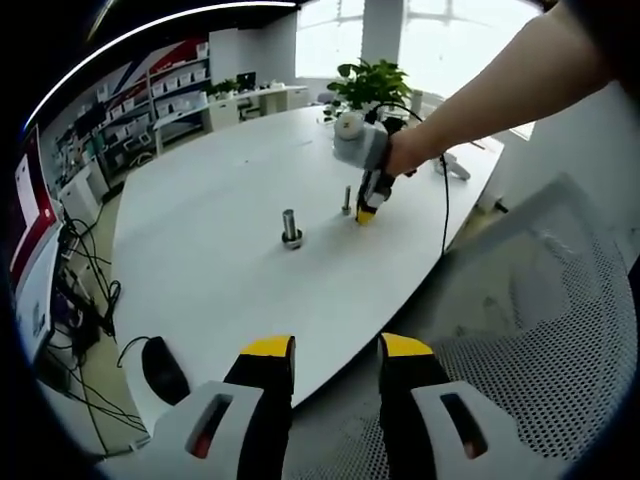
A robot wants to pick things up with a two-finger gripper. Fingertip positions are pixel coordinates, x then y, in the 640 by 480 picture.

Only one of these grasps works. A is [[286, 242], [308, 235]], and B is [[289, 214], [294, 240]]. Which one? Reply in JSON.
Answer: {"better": "B", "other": "misses"}

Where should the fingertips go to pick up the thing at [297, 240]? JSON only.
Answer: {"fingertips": [[279, 231], [301, 224]]}

